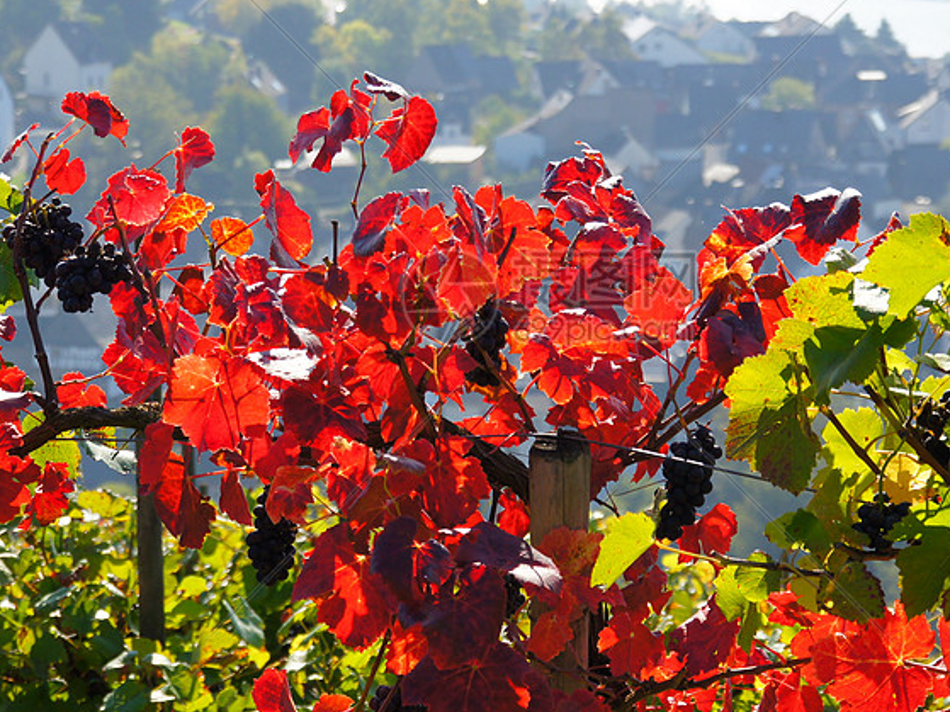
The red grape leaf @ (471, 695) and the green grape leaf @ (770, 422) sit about 0.4 metres from each other.
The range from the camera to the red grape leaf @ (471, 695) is 1.6 metres.
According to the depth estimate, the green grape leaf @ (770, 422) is 1.6 metres from the camera.
